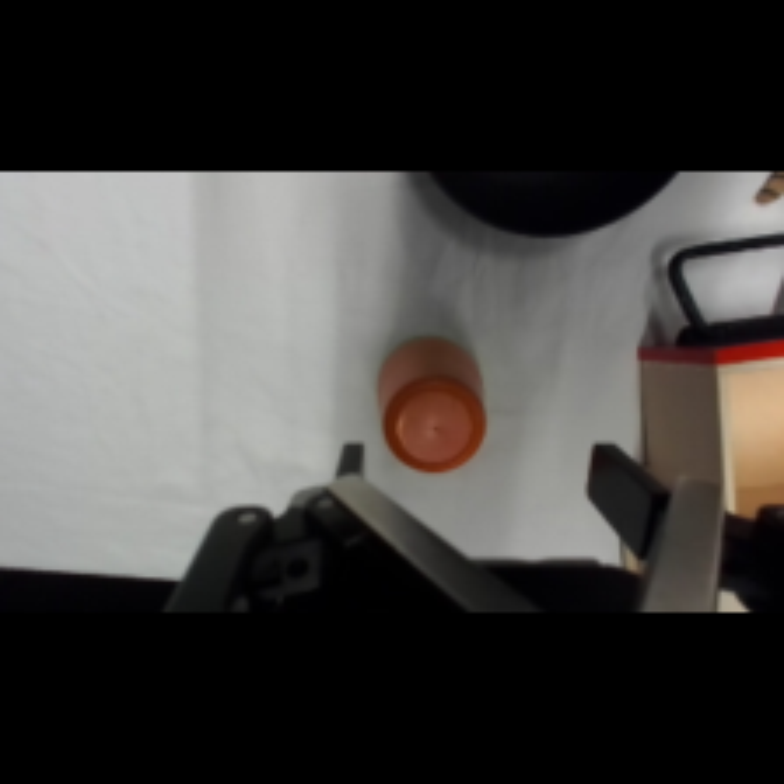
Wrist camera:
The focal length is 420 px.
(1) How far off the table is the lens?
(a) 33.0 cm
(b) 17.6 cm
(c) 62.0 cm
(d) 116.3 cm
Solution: (a)
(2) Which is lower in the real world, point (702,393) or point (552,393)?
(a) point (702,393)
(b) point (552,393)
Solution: (b)
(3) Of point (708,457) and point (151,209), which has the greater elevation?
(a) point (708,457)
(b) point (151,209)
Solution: (a)
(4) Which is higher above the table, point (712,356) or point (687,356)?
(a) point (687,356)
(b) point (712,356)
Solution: (b)
